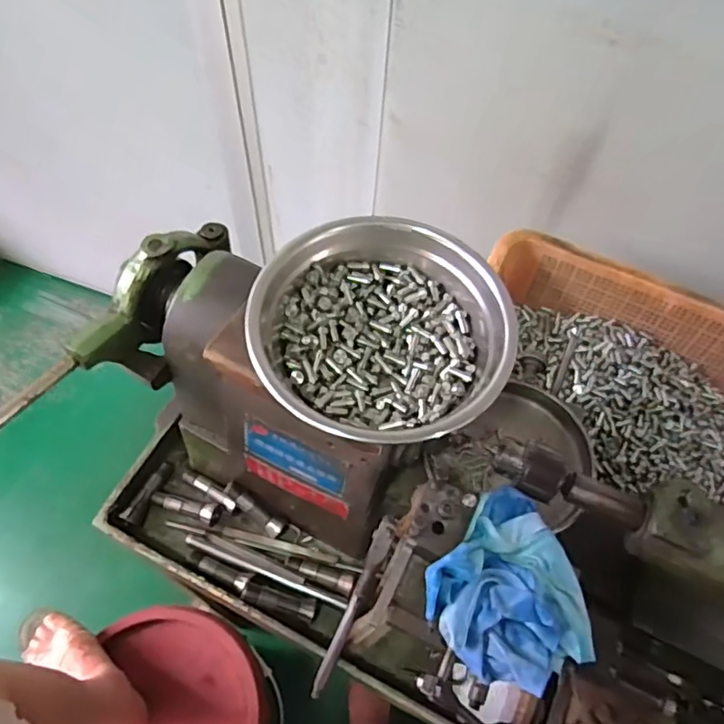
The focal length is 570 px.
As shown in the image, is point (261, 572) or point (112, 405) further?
point (112, 405)

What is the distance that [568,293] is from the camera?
0.713 metres

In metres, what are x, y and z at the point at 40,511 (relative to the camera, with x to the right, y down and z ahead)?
(-0.795, 0.368, 1.410)

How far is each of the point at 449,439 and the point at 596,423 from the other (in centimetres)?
23.0

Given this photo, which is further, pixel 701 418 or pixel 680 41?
pixel 701 418

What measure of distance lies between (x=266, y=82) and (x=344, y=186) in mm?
189

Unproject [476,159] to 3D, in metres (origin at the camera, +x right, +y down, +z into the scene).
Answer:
(0.155, -0.274, 0.770)

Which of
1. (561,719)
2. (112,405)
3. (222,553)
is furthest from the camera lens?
(112,405)

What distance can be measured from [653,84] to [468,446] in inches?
16.54

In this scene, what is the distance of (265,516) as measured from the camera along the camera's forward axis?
24.42 inches

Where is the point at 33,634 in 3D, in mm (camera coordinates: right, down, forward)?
(-477, 395, 828)

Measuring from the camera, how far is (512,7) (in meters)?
0.601

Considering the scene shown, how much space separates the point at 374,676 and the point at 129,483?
1.077 feet

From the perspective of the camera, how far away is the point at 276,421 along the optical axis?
0.471 meters

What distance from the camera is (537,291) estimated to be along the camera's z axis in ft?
2.371

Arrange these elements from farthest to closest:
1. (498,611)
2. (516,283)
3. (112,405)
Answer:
(112,405), (516,283), (498,611)

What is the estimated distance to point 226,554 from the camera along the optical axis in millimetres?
613

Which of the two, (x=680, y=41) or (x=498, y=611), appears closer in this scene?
(x=498, y=611)

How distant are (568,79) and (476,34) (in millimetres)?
115

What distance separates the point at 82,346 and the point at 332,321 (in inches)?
8.36

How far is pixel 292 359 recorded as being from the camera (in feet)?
1.278

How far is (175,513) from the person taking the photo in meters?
0.642

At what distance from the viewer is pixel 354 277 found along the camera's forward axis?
1.381 ft
